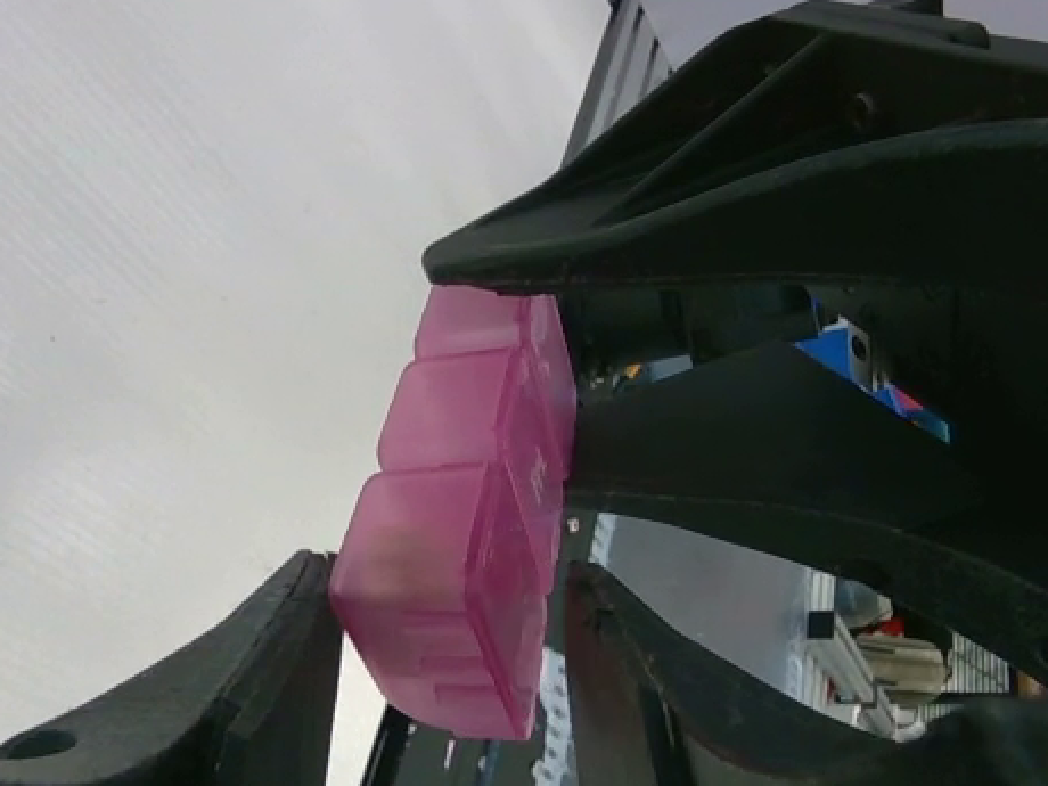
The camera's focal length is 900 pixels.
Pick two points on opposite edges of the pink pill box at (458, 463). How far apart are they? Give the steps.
Physical size ~ 7.5 cm
Opposite edges: (422, 721), (483, 292)
Apparent size = sqrt((483 - 422)**2 + (721 - 292)**2) = 433 px
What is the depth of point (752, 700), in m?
0.085
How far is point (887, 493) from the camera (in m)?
0.153
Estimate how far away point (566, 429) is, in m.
0.170
